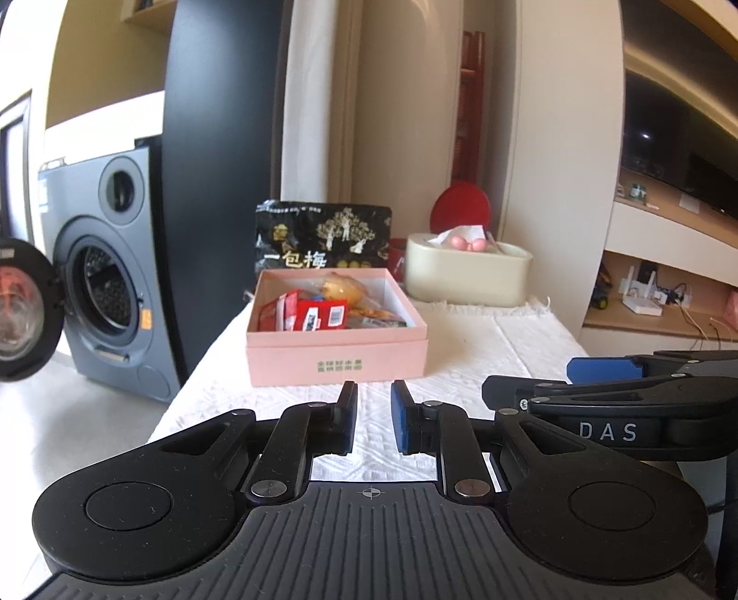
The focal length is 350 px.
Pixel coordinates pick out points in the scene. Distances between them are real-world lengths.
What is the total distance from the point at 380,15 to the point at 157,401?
4.718ft

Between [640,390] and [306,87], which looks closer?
[640,390]

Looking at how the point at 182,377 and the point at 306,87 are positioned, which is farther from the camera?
the point at 182,377

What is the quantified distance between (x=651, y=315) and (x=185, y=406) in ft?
6.23

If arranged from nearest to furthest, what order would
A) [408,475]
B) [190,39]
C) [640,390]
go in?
[640,390] → [408,475] → [190,39]

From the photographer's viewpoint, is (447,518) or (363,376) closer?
(447,518)

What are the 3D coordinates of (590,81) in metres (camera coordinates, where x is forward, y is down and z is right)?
(0.829, -0.783, 0.772)

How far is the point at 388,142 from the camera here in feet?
2.96

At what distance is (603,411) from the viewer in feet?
0.31

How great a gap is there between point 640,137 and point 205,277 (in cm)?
167.2

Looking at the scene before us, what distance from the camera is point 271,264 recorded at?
589 mm

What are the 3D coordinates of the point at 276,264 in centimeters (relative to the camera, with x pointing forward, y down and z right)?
(58.9, -7.1, -16.3)

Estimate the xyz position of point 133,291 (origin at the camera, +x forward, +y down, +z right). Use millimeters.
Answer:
(815, -38, -671)

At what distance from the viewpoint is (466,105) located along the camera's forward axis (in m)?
1.21

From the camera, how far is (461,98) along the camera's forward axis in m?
1.20

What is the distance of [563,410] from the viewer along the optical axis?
0.355 ft

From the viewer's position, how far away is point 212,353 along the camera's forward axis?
41.1 cm

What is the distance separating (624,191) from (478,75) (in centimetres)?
77.2

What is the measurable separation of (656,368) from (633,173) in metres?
1.44

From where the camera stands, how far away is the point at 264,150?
0.62m

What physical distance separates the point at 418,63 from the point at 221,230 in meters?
0.71

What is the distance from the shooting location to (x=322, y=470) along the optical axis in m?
0.27

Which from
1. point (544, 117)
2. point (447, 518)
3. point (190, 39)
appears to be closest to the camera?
point (447, 518)
